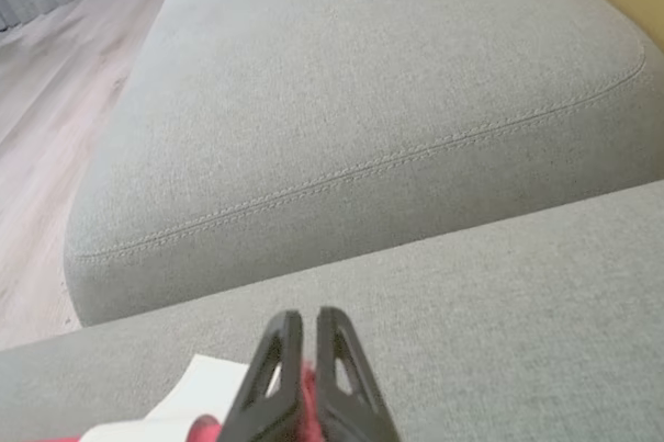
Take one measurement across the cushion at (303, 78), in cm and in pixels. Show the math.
Physical size ≈ 49.9 cm
Endpoints: (103, 130), (605, 2)
Size in pixels = sqrt((605 - 103)^2 + (130 - 2)^2) = 518 px
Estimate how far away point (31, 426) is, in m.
0.28
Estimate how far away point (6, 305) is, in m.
1.11
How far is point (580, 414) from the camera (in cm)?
18.6
